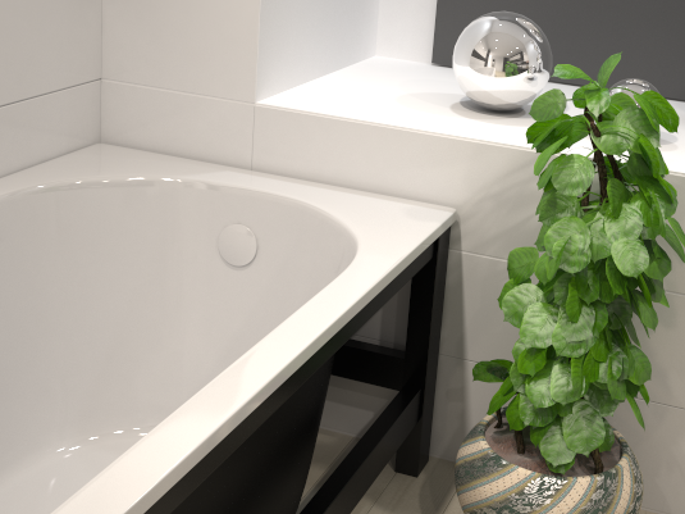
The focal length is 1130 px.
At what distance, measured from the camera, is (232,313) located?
2.85 m

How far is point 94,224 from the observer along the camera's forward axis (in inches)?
110

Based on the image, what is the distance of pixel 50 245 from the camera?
8.96ft

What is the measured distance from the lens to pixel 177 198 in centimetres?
282

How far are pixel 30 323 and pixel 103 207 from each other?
0.32 metres

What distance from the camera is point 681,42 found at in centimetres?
319

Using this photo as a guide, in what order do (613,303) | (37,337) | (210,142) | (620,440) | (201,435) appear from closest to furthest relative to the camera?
1. (201,435)
2. (613,303)
3. (620,440)
4. (37,337)
5. (210,142)

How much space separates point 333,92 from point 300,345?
123 cm

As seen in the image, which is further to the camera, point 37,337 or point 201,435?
point 37,337

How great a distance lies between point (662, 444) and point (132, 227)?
54.3 inches

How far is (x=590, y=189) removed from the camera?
8.50 feet

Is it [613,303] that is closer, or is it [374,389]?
[613,303]

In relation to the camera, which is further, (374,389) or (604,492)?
(374,389)

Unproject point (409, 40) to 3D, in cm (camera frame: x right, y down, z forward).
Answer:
(21, -68, 354)

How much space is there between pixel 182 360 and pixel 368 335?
47 cm

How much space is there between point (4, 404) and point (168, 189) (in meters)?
0.62

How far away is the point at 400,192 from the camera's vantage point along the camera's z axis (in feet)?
9.12

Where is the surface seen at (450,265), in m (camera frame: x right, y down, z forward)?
(0.26, 0.02, 2.79)

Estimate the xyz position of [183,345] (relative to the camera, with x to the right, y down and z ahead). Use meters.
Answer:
(-0.39, 0.22, 2.90)

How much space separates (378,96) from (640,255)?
40.4 inches

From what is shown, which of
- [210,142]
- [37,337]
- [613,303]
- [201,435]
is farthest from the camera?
[210,142]

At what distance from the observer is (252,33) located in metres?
2.80

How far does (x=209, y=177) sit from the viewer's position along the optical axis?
9.27 ft
